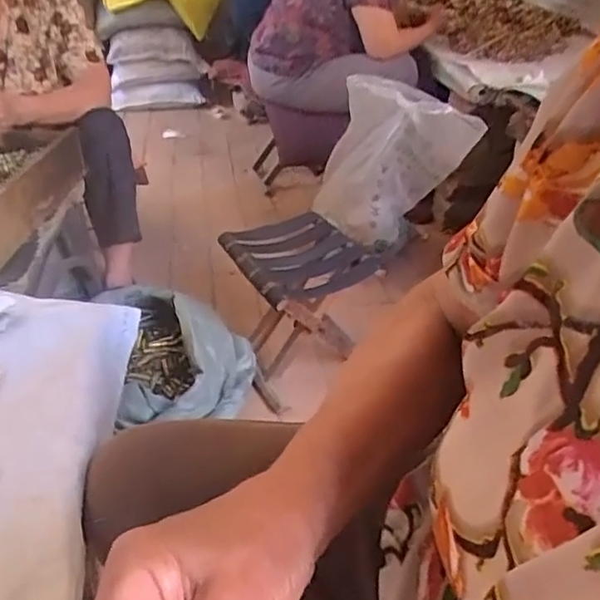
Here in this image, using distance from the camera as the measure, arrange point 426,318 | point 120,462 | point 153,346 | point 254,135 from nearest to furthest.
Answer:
point 426,318
point 120,462
point 153,346
point 254,135

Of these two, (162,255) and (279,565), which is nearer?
(279,565)

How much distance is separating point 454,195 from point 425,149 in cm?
42.5

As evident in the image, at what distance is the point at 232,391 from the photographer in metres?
1.226

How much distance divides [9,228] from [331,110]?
1258 mm

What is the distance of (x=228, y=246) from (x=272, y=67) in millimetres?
834

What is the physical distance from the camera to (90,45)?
1405 millimetres

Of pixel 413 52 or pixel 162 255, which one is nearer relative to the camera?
pixel 162 255

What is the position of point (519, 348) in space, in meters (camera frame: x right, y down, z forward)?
(0.092, 0.020, 0.249)

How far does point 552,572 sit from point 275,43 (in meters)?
1.880

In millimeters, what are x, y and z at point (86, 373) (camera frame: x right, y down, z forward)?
(-190, 65, 527)

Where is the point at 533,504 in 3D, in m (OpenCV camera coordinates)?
(0.084, 0.074, 0.214)

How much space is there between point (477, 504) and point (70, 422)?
34.2 centimetres

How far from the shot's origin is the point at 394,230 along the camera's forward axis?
1568mm

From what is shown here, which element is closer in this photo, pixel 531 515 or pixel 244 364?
pixel 531 515

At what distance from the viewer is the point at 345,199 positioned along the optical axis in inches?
60.75

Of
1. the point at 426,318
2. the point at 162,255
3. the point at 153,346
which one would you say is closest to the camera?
the point at 426,318

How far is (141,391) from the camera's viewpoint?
113.1 cm

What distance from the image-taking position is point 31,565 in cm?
36.6

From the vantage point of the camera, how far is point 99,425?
47.1 cm

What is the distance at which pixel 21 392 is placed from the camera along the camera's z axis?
19.50 inches

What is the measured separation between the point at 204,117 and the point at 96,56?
4.788 feet

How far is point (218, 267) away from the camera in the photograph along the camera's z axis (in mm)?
1816
